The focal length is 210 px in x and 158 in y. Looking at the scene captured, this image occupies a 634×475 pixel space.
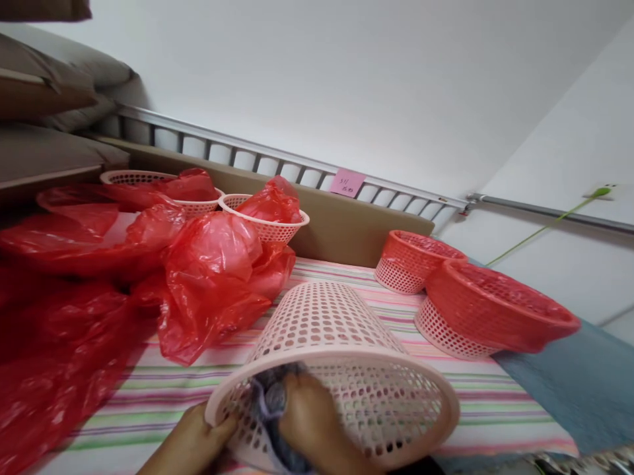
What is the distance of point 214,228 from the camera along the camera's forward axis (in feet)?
1.344

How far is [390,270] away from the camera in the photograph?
83.1 cm

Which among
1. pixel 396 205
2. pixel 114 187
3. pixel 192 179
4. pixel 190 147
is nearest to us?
pixel 114 187

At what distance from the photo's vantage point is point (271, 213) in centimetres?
61.4

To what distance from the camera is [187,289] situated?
35.2cm

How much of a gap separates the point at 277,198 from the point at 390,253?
0.500m

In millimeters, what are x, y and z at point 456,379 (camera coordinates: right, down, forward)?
(347, 468, 524)

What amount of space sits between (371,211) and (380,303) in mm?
504

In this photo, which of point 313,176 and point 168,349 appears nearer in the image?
point 168,349

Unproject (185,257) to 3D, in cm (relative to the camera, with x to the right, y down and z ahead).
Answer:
(-25.5, 5.1, 39.9)

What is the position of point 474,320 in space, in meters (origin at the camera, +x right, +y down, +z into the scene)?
(0.383, 0.270, 0.511)

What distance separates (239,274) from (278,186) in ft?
1.195

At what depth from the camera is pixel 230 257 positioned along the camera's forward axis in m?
0.377

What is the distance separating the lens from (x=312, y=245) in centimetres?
93.2

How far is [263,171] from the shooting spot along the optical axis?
3.072 ft

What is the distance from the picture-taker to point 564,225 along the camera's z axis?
879mm

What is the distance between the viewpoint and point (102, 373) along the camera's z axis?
303mm

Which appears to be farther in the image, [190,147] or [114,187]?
[190,147]

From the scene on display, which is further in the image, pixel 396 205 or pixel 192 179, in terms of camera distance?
pixel 396 205

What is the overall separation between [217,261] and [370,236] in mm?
716

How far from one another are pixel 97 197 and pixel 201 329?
1.441 feet

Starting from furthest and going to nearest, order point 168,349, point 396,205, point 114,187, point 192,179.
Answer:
point 396,205, point 192,179, point 114,187, point 168,349

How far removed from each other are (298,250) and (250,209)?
1.343 feet
